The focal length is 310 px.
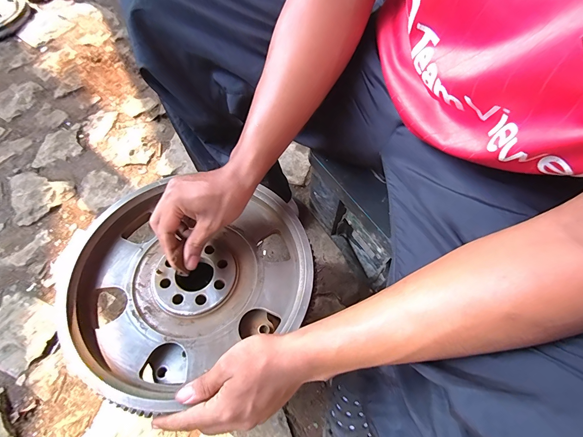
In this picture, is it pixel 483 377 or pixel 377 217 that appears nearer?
pixel 483 377

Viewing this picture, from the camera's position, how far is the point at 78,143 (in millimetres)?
906

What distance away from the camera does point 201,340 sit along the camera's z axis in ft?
1.211

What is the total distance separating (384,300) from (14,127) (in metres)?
1.225

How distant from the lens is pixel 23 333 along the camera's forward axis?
63.9 centimetres

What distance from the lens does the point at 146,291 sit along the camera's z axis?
40.0 cm

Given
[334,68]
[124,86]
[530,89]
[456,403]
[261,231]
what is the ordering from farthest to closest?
[124,86]
[261,231]
[334,68]
[456,403]
[530,89]

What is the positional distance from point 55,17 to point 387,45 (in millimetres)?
1528

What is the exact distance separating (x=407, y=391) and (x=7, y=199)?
40.67 inches

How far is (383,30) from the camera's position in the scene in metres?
0.359

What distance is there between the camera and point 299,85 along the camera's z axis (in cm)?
34.6

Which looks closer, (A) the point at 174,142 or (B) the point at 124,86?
(A) the point at 174,142

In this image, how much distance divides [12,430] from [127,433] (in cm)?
22.5

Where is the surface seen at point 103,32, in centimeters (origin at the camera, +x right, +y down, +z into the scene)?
(-73.1, -72.5, 119.0)

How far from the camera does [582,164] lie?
0.182 metres

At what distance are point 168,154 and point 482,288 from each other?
32.95 inches

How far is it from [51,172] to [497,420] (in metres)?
1.075

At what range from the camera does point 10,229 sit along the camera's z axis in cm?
78.0

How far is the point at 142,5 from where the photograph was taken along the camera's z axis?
364 millimetres

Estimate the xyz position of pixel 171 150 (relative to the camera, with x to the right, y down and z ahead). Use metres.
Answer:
(-0.339, -0.191, 0.865)

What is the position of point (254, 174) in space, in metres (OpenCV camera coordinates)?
(-0.044, -0.051, 0.360)

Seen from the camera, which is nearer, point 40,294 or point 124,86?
point 40,294

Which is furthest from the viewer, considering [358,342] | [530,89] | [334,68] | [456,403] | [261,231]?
[261,231]
